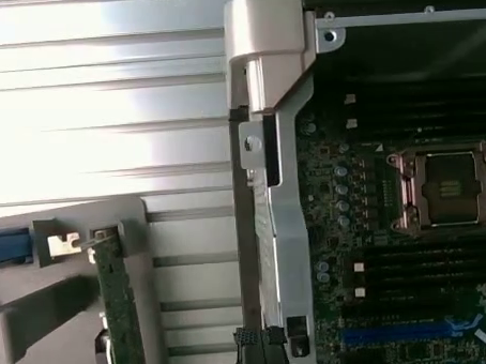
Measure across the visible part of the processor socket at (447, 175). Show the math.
True size ≈ 7.2 cm
Opposite edges: (445, 145), (451, 230)
Apparent size = sqrt((451 - 445)^2 + (230 - 145)^2) = 85 px
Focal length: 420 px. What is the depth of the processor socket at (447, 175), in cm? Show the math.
Depth = focal length * true size / apparent size = 420 * 7.2 / 85 = 35.6 cm
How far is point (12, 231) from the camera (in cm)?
31.1
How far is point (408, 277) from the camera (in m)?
0.35
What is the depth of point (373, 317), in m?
0.35
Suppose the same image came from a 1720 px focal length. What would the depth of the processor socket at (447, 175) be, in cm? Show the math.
Depth = focal length * true size / apparent size = 1720 * 7.2 / 85 = 145.7 cm
